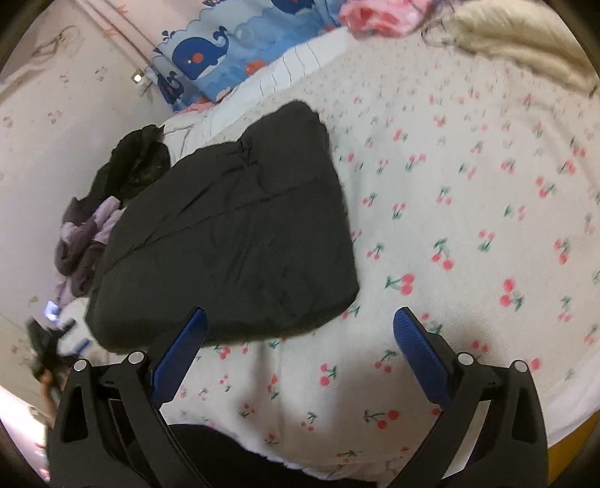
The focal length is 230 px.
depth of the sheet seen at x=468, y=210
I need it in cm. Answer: 12.5 centimetres, roughly.
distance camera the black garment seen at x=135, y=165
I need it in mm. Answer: I'd say 752 millimetres.
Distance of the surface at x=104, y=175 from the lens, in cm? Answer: Around 68.2 centimetres.
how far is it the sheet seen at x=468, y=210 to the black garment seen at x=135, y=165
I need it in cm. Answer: Around 105.9 centimetres.
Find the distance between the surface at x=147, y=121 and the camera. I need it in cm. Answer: About 109.5 centimetres from the camera.
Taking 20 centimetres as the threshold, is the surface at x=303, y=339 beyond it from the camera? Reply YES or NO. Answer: NO
